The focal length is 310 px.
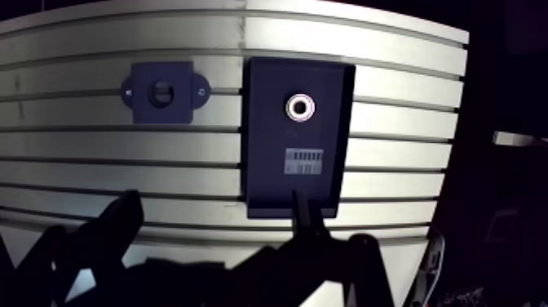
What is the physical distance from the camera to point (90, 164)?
403mm

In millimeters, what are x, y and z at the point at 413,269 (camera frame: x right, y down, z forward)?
(261, 197, 504)

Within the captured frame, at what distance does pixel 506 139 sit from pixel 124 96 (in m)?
1.971

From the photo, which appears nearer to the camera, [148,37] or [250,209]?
[148,37]

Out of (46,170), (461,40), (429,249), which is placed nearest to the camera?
(461,40)

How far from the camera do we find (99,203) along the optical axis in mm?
427

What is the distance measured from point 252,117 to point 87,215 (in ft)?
1.006

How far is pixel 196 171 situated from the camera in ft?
1.378

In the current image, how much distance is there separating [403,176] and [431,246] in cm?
16.4

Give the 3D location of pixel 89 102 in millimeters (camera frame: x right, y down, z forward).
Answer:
(-249, -82, 371)

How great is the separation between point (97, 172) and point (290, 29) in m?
0.334

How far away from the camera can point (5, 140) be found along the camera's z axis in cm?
37.4

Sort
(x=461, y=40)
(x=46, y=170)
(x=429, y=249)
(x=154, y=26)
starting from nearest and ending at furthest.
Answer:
(x=154, y=26) < (x=461, y=40) < (x=46, y=170) < (x=429, y=249)

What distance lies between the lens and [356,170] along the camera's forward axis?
17.35 inches

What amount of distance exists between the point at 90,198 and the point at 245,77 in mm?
298

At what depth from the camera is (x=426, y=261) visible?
0.505 meters

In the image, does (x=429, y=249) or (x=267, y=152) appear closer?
(x=267, y=152)

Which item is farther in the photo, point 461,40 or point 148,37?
point 461,40

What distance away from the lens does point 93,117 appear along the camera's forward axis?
0.379m

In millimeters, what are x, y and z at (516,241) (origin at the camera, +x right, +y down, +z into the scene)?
(1911, 616, 1815)

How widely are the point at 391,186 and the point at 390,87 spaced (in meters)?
0.151

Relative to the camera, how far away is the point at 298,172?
1.387 feet

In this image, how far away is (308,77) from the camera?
378mm
